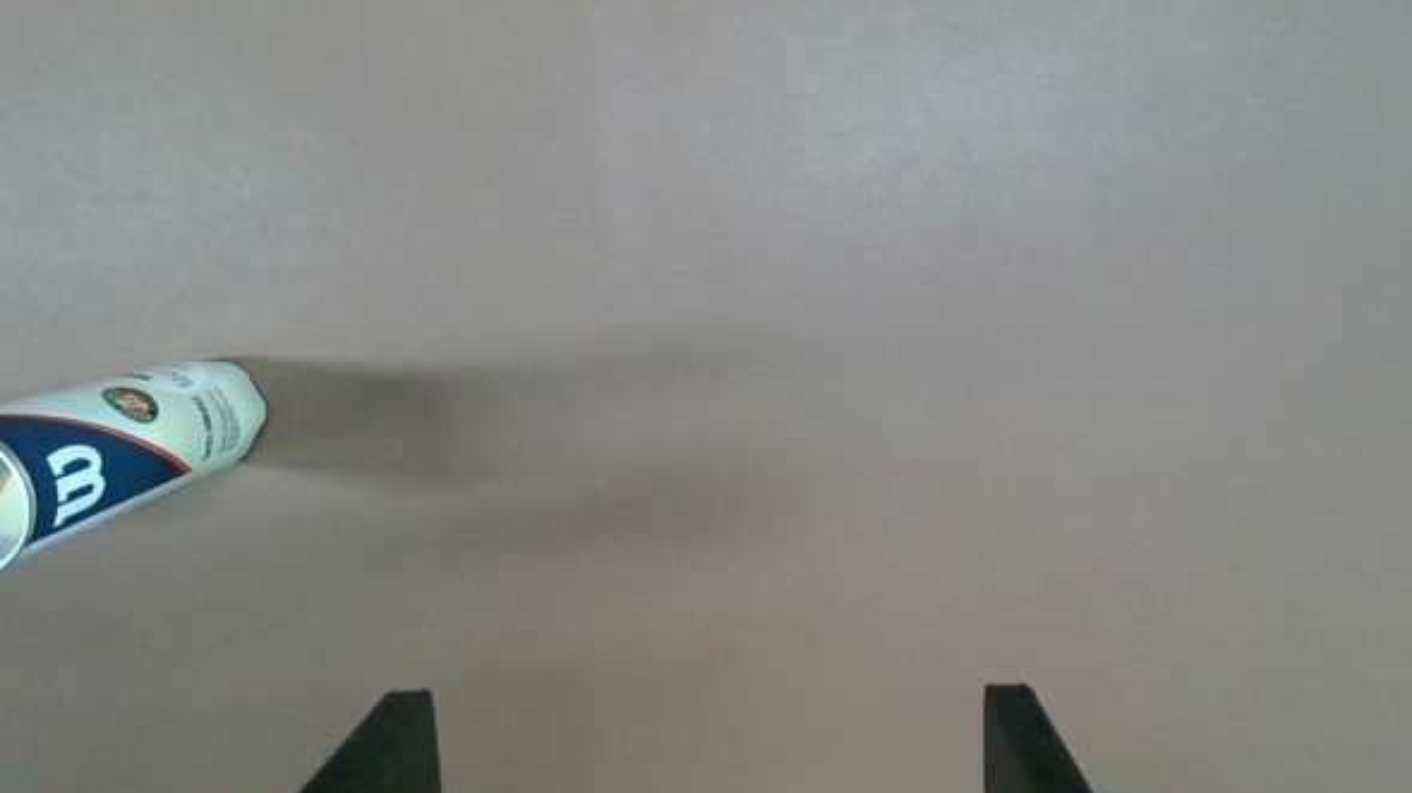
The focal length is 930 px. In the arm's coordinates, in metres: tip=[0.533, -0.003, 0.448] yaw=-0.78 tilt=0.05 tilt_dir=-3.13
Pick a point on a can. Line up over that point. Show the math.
Can: at (87, 451)
Going straight down, the gripper lands at: (773, 352)
Gap right in the picture: about -0.336 m
Gap up in the picture: about -0.022 m
Picture right, in the arm's axes = (cos(yaw), sin(yaw)) = (cos(-0.78), sin(-0.78)) = (0.711, -0.703)
Picture up, in the arm's axes = (-sin(yaw), cos(yaw)) = (0.703, 0.711)
Move = gap right * picture right + gap up * picture up = -0.336 * (0.711, -0.703) + (-0.022) * (0.703, 0.711) = (-0.254, 0.221) m
New position = tip + move = (0.533, -0.003) + (-0.254, 0.221) = (0.279, 0.218) m
Length of the move = sqrt((-0.254)^2 + 0.221^2) = 0.337 m
Lined up already (within 0.02 m)? 0.337 >= 0.02, so no
